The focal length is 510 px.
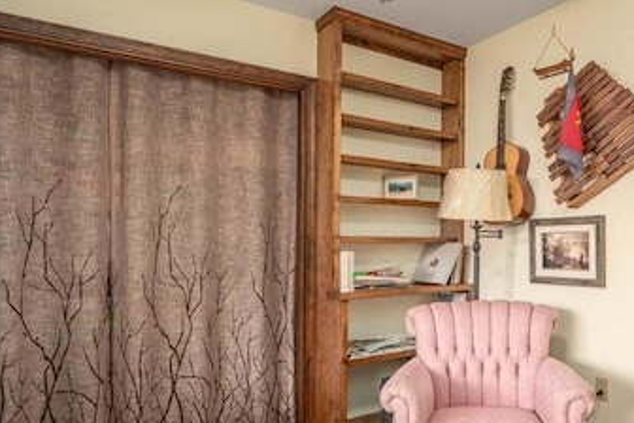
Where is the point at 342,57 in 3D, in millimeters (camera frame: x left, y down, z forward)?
(-196, -941, 3313)

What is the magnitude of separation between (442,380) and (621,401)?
945mm

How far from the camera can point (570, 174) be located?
264 cm

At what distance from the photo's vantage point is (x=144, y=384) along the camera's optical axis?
112 inches

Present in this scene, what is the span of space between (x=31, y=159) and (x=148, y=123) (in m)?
0.54

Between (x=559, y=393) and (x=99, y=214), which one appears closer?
(x=559, y=393)

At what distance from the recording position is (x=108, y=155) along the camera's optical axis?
2886mm

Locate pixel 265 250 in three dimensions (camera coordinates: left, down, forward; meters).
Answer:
(0.27, 0.24, 3.15)

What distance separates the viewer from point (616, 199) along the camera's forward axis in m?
2.40

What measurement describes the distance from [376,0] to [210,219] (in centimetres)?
153

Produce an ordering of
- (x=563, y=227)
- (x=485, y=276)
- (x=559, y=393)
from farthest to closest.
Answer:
(x=485, y=276) > (x=563, y=227) > (x=559, y=393)

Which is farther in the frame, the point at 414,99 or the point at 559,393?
the point at 414,99

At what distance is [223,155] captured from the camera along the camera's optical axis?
3.10 m

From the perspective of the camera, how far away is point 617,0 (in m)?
2.47

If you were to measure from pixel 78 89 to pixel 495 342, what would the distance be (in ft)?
7.78

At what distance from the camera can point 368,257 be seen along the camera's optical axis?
3.41m

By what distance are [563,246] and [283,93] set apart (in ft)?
6.20

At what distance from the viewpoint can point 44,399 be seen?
8.77 feet

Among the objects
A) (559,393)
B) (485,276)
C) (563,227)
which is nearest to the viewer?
(559,393)

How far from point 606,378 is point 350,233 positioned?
5.83ft

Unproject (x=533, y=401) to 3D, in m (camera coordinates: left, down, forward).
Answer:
(-1.01, 0.89, 2.18)

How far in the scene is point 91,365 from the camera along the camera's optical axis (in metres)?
2.75
